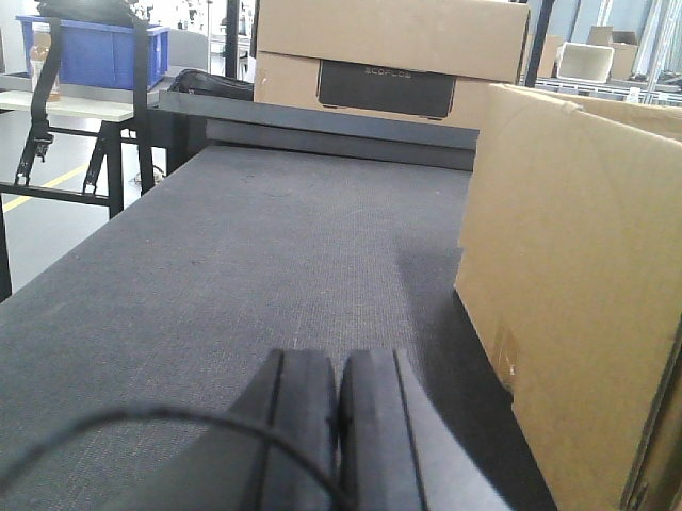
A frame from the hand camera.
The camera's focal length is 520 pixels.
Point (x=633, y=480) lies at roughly 21 centimeters from the camera.
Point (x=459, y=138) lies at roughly 95 centimeters from the camera.
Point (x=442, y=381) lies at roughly 37 centimeters from the camera.
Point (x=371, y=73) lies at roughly 93 centimeters from the camera.
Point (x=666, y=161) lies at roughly 20 centimeters from the camera.
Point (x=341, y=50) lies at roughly 91 centimeters from the camera.
